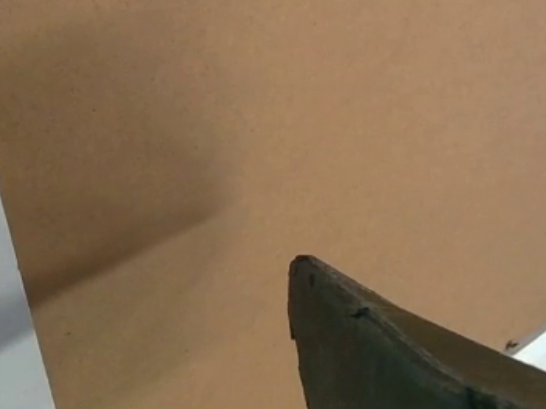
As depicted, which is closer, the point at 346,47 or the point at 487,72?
the point at 346,47

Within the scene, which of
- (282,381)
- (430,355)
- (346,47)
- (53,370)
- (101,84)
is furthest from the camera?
(282,381)

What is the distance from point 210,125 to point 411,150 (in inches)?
3.44

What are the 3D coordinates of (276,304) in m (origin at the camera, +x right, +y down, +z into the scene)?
(0.000, 0.032, 0.221)

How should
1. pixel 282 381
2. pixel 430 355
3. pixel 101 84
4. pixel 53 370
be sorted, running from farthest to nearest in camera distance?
1. pixel 282 381
2. pixel 53 370
3. pixel 101 84
4. pixel 430 355

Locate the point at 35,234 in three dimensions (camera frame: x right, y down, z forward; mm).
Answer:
(-55, 7, 150)

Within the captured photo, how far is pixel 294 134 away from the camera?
19.7 cm

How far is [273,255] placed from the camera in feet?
0.69

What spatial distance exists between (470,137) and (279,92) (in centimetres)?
9.8

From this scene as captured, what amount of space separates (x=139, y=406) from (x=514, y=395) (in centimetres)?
13.9

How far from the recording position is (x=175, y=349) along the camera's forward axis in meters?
0.20

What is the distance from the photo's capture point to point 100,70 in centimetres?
14.7

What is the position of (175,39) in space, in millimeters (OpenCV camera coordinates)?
(-23, -39, 157)

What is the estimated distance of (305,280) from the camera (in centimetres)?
13.6

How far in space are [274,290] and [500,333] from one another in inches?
6.55

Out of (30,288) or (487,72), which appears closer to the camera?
(30,288)

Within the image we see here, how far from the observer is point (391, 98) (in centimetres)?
22.0

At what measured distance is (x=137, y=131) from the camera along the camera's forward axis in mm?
159

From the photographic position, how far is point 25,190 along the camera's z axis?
144 millimetres

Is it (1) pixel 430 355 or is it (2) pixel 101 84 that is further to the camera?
(2) pixel 101 84

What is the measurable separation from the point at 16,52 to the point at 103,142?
31 mm

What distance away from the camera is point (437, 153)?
24.8 centimetres
